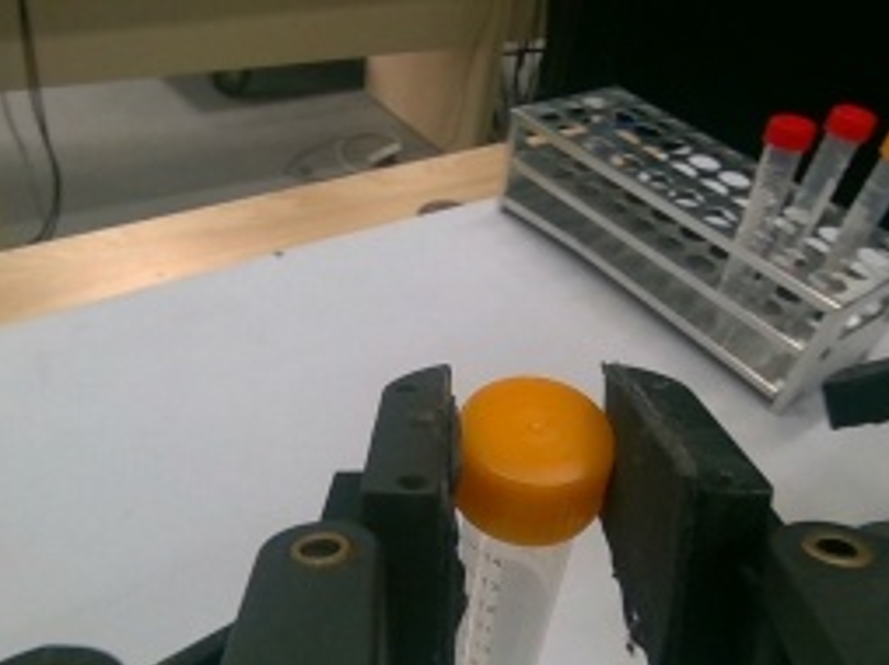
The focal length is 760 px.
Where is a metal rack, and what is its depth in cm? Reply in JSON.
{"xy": [628, 183], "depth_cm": 44.0}
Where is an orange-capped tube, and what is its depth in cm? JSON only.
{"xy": [537, 428], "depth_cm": 10.2}
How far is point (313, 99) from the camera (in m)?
2.276
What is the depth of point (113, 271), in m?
0.468
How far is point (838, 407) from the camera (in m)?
0.298
